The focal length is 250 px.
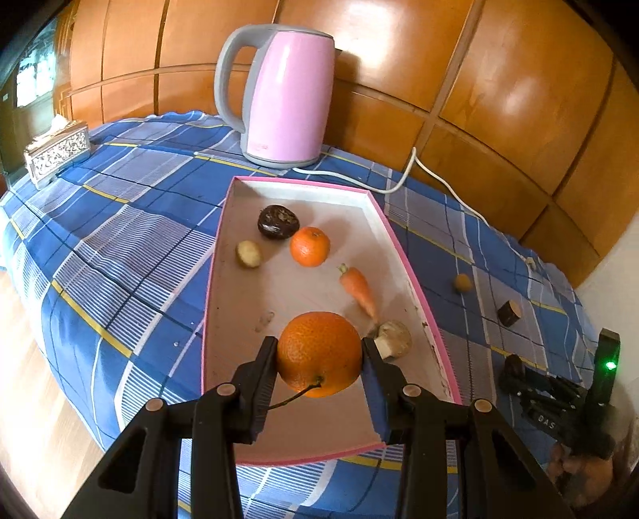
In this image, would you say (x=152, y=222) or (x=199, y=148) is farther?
(x=199, y=148)

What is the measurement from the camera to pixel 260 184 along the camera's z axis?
0.946ft

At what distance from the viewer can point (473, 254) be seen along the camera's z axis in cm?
36.5

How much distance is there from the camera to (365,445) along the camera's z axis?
0.140 meters

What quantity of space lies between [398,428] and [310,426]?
0.111m

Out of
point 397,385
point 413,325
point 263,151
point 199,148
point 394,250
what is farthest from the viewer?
point 199,148

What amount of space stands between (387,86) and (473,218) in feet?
1.058

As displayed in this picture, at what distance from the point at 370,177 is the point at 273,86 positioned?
0.783ft

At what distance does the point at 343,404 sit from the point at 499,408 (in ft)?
0.621

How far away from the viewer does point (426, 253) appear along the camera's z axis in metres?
0.320

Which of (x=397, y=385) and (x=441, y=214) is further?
(x=441, y=214)

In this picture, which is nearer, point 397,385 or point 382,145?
point 397,385

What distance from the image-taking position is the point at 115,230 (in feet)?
0.711

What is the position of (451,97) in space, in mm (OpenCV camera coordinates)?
(269, -363, 338)

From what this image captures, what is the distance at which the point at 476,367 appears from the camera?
0.712 feet

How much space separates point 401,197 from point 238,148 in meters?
0.310

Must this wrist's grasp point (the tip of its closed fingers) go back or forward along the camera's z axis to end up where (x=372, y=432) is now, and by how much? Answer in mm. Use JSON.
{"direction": "forward", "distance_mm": 23}

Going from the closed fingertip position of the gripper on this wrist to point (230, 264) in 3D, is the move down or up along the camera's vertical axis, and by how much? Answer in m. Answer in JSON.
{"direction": "up", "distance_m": 0.047}

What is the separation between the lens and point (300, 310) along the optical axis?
0.688 ft

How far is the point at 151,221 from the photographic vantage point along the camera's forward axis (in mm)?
238

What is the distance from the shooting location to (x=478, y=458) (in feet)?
0.138

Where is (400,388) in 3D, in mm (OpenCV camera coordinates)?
(29, 38, 75)

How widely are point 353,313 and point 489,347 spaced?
0.628ft

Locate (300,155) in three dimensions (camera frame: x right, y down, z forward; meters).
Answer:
(-0.027, -0.197, 0.358)

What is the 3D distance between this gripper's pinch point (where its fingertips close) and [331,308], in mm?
88

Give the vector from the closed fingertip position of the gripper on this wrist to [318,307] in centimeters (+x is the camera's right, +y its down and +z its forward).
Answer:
(0.2, -0.9, 8.5)

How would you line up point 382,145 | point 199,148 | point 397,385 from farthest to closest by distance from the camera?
point 382,145 > point 199,148 > point 397,385
